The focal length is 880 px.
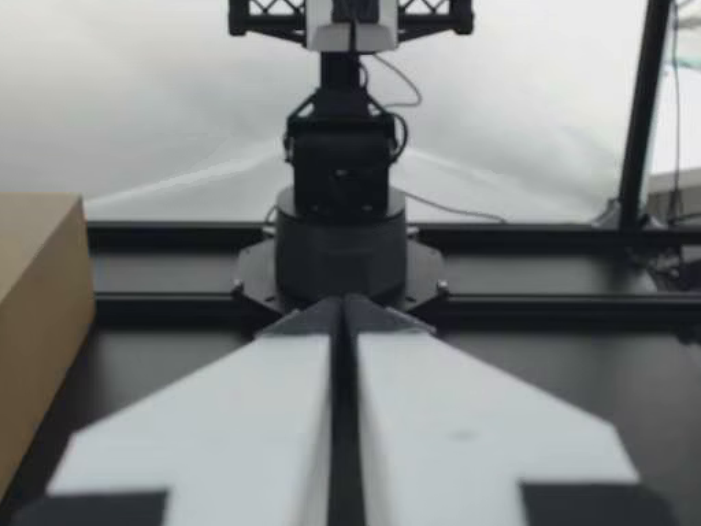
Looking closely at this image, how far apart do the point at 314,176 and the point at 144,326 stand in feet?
0.69

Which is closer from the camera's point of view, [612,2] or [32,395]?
[32,395]

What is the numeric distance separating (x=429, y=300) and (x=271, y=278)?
148 millimetres

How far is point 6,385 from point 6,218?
16.5 centimetres

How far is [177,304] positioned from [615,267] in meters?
0.44

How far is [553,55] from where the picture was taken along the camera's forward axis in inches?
38.50

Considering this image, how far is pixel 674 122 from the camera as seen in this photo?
49.24 inches

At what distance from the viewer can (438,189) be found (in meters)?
1.06

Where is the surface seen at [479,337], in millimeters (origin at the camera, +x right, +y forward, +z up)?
(114, 769, -66)

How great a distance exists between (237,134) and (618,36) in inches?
18.01

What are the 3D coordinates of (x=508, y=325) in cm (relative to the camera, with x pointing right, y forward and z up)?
(14.3, 78.7, -5.6)

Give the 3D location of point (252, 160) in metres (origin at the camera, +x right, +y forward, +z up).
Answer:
(-0.123, 1.098, 0.128)

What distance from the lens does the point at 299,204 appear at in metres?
0.77

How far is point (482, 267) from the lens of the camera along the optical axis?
0.89 metres

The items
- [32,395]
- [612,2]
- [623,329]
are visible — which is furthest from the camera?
[612,2]

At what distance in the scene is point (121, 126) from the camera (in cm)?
100.9

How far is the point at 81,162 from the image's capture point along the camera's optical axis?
1003 millimetres

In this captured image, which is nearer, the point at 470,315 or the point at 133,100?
the point at 470,315

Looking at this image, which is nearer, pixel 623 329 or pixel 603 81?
pixel 623 329

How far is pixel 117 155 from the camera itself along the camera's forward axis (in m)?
1.02

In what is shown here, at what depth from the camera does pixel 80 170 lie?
39.58 inches

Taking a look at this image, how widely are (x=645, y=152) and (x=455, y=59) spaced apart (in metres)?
0.24

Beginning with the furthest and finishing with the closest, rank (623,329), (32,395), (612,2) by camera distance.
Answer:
1. (612,2)
2. (623,329)
3. (32,395)
